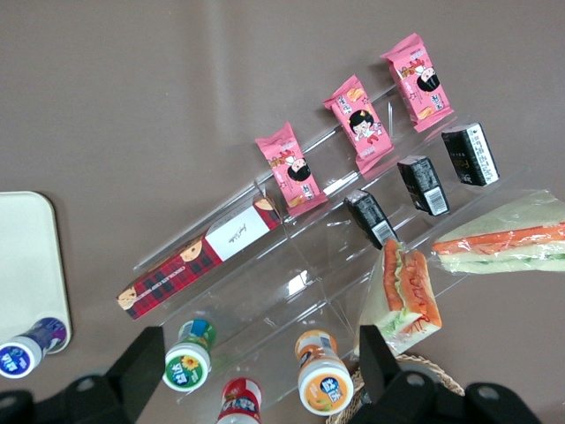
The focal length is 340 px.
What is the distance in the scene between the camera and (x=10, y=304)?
1.787 feet

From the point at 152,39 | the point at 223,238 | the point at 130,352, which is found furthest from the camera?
the point at 152,39

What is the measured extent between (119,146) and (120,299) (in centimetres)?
23.3

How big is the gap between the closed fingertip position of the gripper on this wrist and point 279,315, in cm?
43.0

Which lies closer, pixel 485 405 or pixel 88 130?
pixel 485 405

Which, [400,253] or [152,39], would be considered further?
[152,39]

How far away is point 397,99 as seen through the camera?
0.52 meters

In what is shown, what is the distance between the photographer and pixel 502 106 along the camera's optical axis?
1.756 ft

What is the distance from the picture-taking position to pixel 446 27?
20.20 inches

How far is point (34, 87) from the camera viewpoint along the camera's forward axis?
499mm

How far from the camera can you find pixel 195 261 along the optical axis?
0.44 m

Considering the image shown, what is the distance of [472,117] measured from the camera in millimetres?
535

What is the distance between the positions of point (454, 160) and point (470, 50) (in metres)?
0.21

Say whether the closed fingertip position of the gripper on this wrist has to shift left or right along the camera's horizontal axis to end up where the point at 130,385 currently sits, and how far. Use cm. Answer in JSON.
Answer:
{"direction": "left", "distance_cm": 4.1}

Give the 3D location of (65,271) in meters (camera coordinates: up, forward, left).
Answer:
(-0.095, 0.543, 0.356)

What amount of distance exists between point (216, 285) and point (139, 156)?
0.24 meters

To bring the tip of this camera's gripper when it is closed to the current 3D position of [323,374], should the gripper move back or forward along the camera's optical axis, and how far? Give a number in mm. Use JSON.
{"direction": "forward", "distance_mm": 183}

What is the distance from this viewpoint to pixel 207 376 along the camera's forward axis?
1.399 feet

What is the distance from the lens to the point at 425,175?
1.312 ft

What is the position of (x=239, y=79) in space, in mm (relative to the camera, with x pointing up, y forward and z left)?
(200, 511, 70)

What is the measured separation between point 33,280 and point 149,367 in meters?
0.55

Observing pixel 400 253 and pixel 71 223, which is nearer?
pixel 400 253

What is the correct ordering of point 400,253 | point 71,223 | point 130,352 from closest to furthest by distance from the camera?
point 130,352 < point 400,253 < point 71,223

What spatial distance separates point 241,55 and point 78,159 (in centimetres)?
29.6

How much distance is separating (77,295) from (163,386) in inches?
8.28

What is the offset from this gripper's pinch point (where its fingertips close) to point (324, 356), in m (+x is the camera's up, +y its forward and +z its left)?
(-0.098, 0.202, -0.050)

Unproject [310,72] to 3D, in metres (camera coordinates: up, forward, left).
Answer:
(0.212, 0.514, -0.036)
